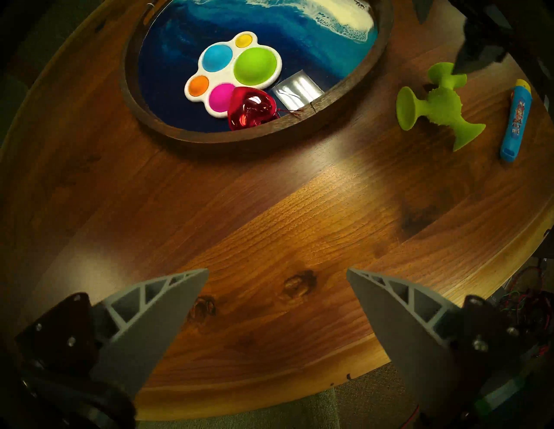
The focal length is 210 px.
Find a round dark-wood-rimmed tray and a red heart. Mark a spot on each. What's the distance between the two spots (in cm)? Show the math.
Round dark-wood-rimmed tray: at (314, 115), depth ≈ 22.3 cm
Red heart: at (252, 108), depth ≈ 24.5 cm
Difference across the image ≈ 7.3 cm
Depth difference = 24.5 − 22.3 = 2.2 cm
Straight-line distance = √(difference across the image² + depth difference²) = √(7.3² + 2.2²) = 7.6 cm
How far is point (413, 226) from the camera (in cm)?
24.3
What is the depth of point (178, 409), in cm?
28.6
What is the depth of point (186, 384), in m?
0.285
